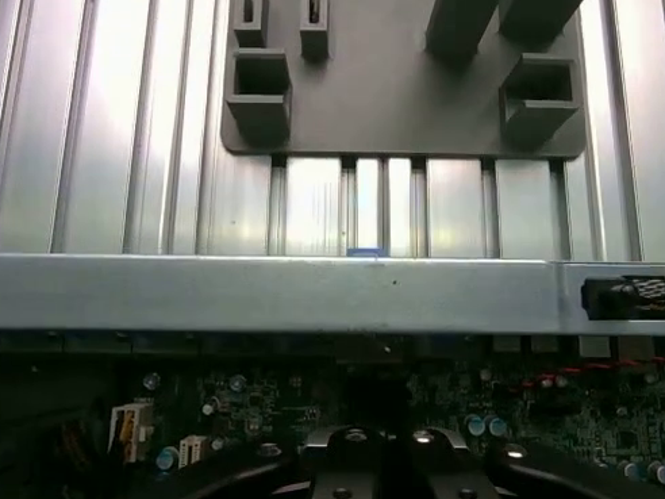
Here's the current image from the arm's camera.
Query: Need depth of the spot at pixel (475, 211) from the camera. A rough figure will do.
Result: Its depth is about 29 centimeters.
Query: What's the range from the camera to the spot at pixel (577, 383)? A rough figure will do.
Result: It's about 26 centimeters away.
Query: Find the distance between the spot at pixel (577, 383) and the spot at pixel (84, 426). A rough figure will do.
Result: Somewhere around 22 centimeters.
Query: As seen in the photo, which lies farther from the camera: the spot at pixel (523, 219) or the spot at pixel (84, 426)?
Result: The spot at pixel (523, 219), it's more distant.
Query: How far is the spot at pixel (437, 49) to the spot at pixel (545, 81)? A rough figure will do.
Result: Approximately 6 centimeters.
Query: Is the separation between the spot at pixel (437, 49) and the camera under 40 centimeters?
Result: Yes
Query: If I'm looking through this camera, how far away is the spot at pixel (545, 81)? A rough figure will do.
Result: 28 centimeters or so.
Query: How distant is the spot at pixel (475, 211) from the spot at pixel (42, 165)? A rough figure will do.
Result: Somewhere around 25 centimeters.
